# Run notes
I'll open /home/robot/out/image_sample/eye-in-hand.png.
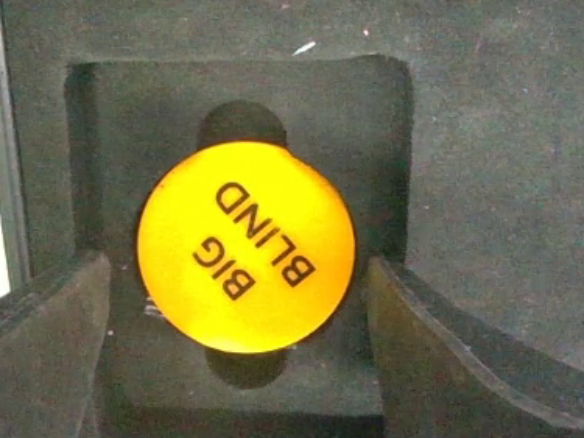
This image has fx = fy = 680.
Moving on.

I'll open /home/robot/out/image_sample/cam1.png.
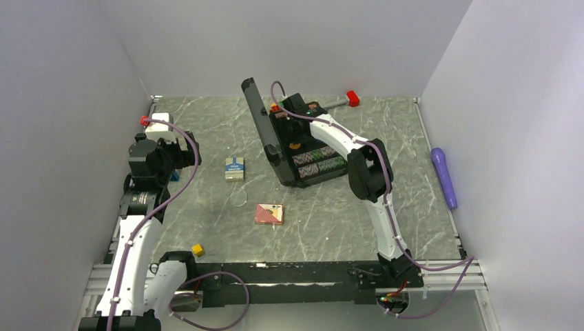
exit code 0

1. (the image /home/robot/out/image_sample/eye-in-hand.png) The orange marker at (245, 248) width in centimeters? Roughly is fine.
5 cm
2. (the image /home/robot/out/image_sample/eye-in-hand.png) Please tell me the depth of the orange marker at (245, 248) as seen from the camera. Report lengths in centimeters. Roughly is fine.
15 cm
